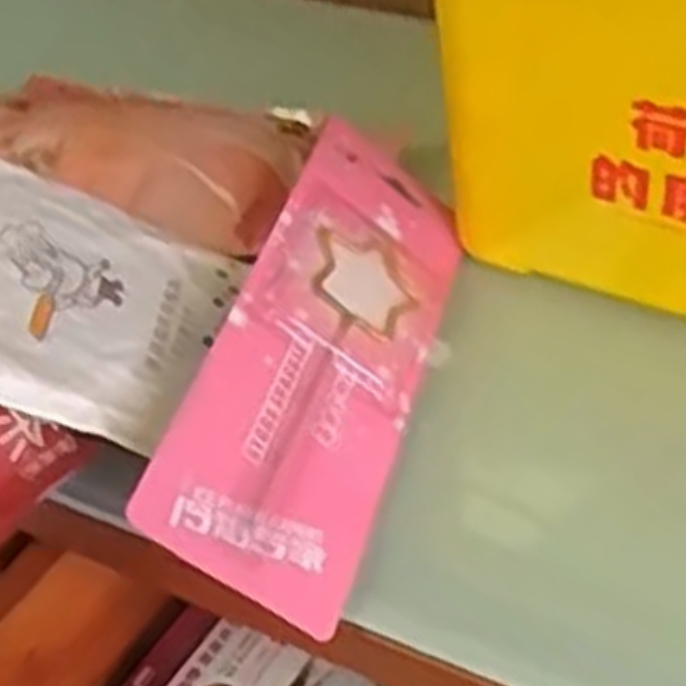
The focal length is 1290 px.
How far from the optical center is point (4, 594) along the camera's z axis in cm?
52.7

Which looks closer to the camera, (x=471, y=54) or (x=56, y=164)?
(x=471, y=54)

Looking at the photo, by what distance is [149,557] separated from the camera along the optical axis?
0.583m

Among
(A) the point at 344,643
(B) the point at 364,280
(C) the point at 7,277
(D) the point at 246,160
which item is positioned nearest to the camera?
(A) the point at 344,643

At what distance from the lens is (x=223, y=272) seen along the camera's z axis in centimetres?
52.4

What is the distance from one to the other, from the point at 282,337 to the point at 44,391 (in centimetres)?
9.3

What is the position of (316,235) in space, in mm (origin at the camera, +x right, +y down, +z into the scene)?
(-11, -42, 526)

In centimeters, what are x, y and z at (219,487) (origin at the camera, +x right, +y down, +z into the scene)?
(-4.1, 4.9, 43.0)

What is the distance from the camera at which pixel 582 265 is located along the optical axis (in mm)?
557

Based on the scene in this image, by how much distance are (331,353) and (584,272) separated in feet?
0.423

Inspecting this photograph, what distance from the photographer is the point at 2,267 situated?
0.475 metres

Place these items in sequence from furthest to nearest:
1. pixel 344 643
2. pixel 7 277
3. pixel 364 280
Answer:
1. pixel 364 280
2. pixel 7 277
3. pixel 344 643

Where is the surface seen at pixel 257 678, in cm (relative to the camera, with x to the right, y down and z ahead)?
(-3.9, 15.0, 56.8)

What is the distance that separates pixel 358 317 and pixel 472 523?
18.8 centimetres

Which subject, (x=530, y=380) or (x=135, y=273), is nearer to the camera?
(x=135, y=273)

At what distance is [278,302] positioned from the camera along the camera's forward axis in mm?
495

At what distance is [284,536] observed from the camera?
0.431m

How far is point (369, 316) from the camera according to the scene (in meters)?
0.519

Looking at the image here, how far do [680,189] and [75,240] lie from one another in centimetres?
22.9

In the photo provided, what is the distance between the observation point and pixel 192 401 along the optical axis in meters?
0.445

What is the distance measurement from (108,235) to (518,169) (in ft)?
0.548

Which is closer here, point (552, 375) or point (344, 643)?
point (344, 643)

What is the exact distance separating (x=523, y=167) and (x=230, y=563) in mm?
216
